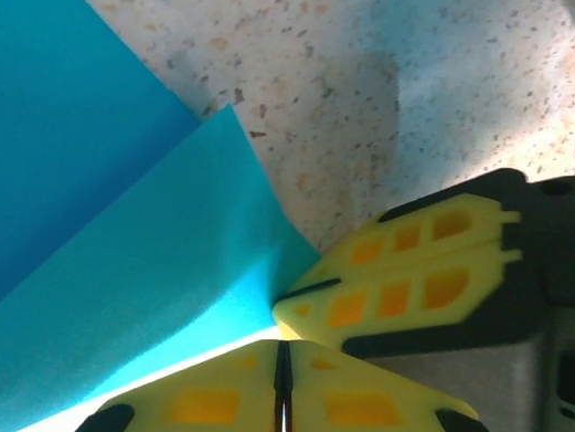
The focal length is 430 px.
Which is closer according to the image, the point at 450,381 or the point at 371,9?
the point at 450,381

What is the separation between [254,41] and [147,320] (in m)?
0.065

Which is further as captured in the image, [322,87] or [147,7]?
[322,87]

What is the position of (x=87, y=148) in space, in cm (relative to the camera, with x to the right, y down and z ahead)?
(-3.6, -1.2, 7.5)

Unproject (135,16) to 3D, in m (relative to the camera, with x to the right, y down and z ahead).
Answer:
(-0.026, -0.034, 0.072)

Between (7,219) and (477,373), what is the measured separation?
0.279 ft

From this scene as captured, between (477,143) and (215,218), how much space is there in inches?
4.01

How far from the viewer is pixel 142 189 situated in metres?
0.084

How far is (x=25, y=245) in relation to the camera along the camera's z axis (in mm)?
76

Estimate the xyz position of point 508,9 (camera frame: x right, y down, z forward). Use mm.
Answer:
(67, -63, 130)

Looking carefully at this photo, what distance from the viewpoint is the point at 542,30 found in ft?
0.476

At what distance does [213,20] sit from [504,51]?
10.4cm

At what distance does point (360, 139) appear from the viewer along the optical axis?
116mm

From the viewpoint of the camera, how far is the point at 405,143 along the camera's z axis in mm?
128

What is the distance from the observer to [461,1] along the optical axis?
4.58 inches

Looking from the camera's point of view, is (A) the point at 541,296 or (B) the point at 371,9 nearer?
(A) the point at 541,296

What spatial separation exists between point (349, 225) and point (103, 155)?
7.5cm

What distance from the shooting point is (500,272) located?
81mm

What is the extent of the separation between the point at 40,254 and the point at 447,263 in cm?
8.1

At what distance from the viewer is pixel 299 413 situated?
61 mm

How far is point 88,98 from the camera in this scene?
2.83 inches
